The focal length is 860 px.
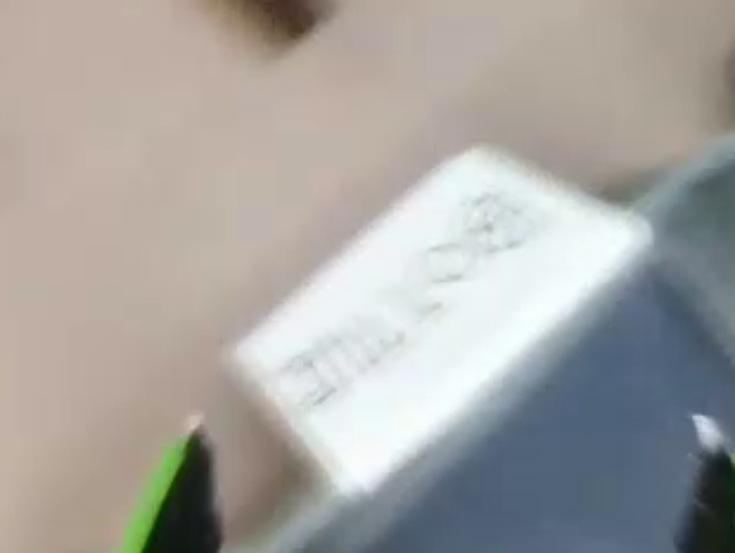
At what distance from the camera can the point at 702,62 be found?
1.286 feet

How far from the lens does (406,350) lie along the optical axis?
0.952 ft

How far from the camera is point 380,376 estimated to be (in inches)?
11.32

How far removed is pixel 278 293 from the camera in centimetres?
34.8

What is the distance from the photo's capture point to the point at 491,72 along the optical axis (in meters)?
0.371

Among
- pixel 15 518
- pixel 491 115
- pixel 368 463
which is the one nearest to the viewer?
pixel 368 463

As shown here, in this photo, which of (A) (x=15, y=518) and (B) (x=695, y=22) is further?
(B) (x=695, y=22)

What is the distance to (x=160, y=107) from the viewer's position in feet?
1.129

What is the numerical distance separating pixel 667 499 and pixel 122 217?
0.269 metres

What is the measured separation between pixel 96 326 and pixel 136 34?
0.122 m

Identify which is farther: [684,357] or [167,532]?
[684,357]

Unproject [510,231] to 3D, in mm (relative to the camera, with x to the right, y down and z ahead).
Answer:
(52, -16, 306)

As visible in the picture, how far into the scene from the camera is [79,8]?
1.116 feet

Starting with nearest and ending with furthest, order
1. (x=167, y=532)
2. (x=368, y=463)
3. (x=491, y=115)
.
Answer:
1. (x=167, y=532)
2. (x=368, y=463)
3. (x=491, y=115)

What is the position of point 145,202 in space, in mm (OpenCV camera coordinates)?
(-90, -30, 341)

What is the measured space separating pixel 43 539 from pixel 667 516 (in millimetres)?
273

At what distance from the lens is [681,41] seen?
1.281ft

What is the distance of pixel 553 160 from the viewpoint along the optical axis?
14.68 inches

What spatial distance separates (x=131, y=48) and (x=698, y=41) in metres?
0.268

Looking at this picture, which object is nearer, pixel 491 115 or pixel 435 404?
pixel 435 404

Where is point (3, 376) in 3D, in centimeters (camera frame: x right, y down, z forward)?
(-14.8, 4.1, 32.7)

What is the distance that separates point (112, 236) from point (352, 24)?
5.33 inches

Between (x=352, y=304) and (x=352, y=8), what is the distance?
0.438 ft
